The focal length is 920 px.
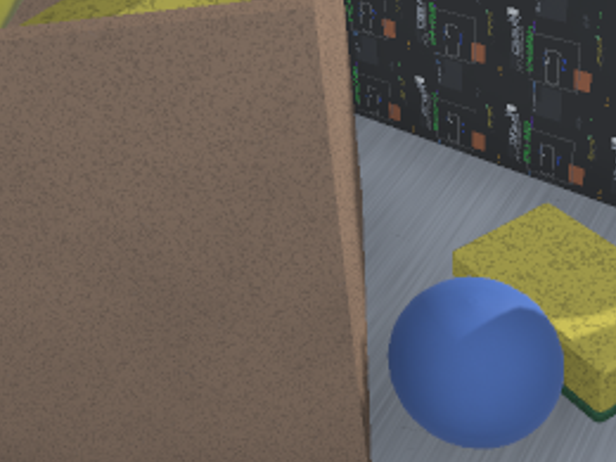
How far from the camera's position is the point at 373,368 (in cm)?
43.1

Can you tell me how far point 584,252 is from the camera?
0.427 metres

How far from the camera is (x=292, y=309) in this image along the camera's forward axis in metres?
0.305

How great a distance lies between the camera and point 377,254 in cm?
48.8

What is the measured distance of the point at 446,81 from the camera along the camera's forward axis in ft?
1.713

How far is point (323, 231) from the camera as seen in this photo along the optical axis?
0.927 feet

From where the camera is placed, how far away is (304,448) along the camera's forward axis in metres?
0.352

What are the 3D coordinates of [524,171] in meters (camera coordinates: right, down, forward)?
(0.116, -0.033, 0.523)

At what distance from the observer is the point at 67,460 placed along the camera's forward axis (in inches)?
14.36

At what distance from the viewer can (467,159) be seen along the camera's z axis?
0.541 m
